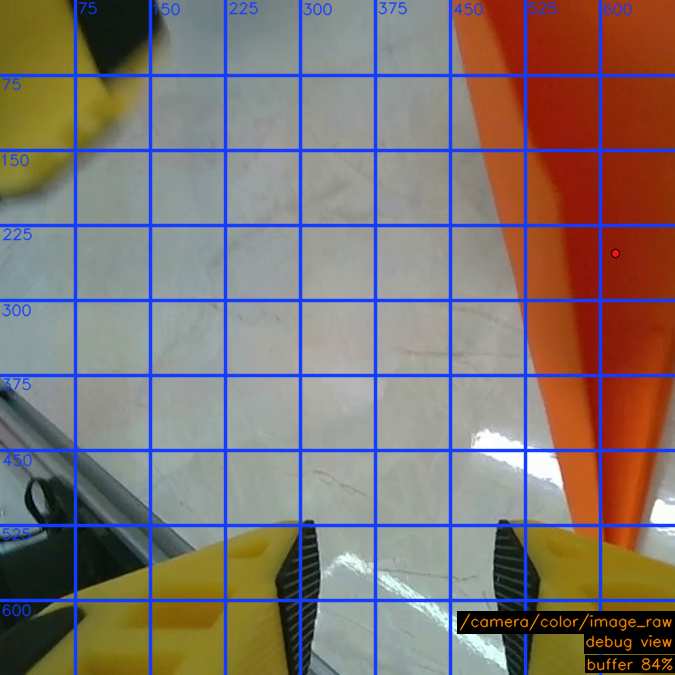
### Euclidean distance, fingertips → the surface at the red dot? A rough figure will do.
9 centimeters

